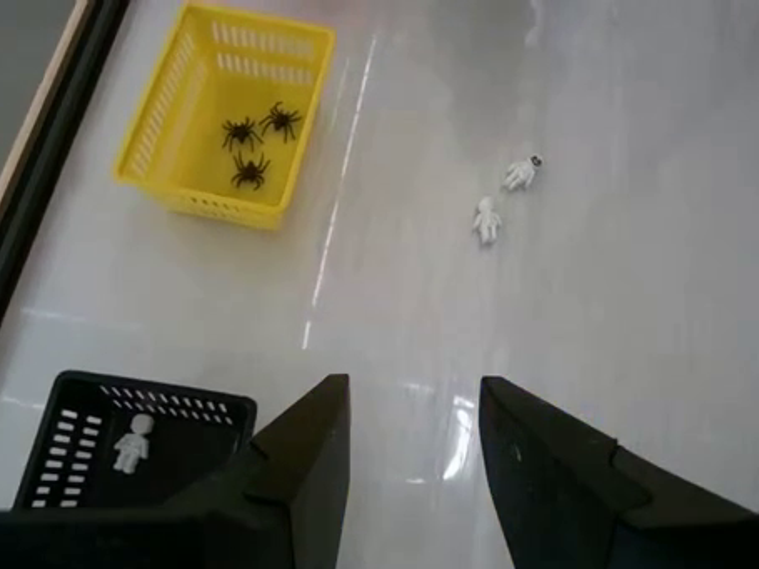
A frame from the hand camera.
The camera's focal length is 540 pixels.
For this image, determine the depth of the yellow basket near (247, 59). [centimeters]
41.1 cm.
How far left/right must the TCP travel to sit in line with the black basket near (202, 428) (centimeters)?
Left 11.4 cm.
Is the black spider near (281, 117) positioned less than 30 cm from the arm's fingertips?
No.
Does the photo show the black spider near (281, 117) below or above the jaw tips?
Above.
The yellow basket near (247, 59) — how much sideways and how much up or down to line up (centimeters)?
Left 10.4 cm, up 9.2 cm.
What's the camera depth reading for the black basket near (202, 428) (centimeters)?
33.5 cm.
